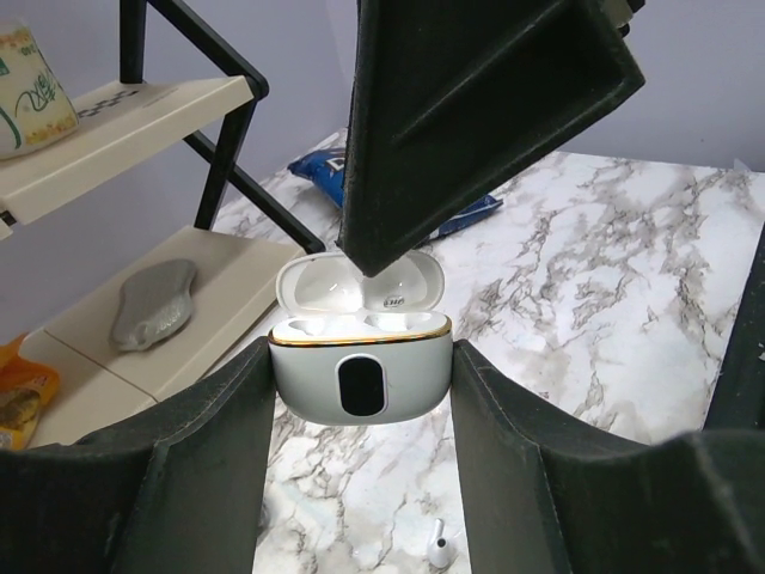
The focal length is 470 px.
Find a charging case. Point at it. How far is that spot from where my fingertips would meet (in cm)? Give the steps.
Where the fingertips would meet: pixel (365, 351), depth ~ 14.9 cm
Charging case: pixel (362, 347), depth ~ 12.6 cm
Forward = object depth - fingertip depth = 12.6 - 14.9 = -2.3 cm
Right of the fingertips ~ 0.0 cm
Down from the fingertips ~ -0.4 cm
Distance = sqrt(forward**2 + right**2 + down**2) = sqrt((-2.3)**2 + 0.0**2 + (-0.4)**2) = 2.3 cm
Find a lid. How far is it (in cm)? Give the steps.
Position in the image: (319, 284)
Edges: (276, 285), (443, 280)
Span in pixels = sqrt((443 - 276)**2 + (285 - 280)**2) = 167 px
Real span ~ 5.3 cm
Depth = focal length * real span / span in pixels = 470 * 5.3 / 167 = 14.9 cm
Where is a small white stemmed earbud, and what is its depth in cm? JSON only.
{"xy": [442, 550], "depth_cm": 30.6}
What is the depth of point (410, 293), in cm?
15.0
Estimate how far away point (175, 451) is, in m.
0.073
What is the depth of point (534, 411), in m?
0.089
